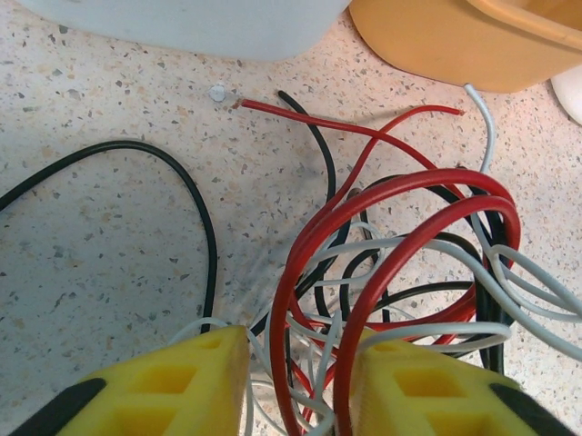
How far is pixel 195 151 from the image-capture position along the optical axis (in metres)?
0.149

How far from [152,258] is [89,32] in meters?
0.092

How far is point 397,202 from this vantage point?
0.183m

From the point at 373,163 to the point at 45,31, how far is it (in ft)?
0.499

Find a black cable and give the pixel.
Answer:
(195,195)

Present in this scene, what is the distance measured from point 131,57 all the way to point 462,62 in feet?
0.519

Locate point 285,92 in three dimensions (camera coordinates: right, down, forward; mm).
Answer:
(-3, -60, 171)

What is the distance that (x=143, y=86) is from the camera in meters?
0.146

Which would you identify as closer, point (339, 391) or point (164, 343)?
point (339, 391)

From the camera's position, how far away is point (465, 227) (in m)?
0.197

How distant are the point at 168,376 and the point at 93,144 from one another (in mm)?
101

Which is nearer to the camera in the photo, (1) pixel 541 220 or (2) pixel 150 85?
(2) pixel 150 85

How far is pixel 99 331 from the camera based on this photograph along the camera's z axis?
0.408ft

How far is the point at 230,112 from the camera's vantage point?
0.158 metres

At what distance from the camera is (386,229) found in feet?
0.582

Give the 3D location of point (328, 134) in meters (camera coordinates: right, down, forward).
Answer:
(0.019, -0.041, 0.175)

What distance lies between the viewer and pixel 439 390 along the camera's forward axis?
2.69 inches

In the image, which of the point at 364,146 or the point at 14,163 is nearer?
the point at 14,163
